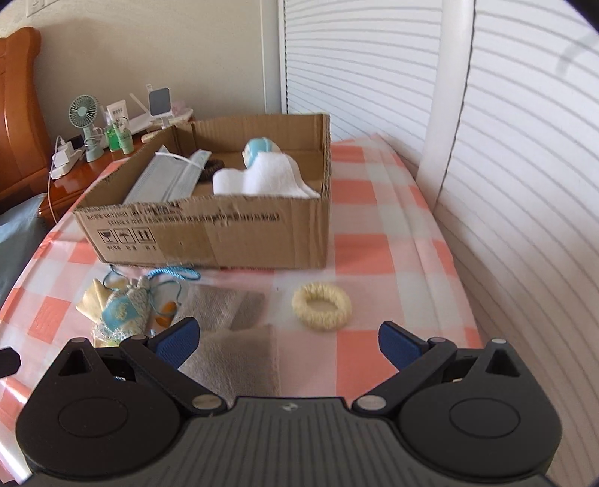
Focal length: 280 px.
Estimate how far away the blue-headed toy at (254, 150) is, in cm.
35.4
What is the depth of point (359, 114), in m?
0.539
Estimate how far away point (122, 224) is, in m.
0.223
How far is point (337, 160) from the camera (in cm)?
40.5
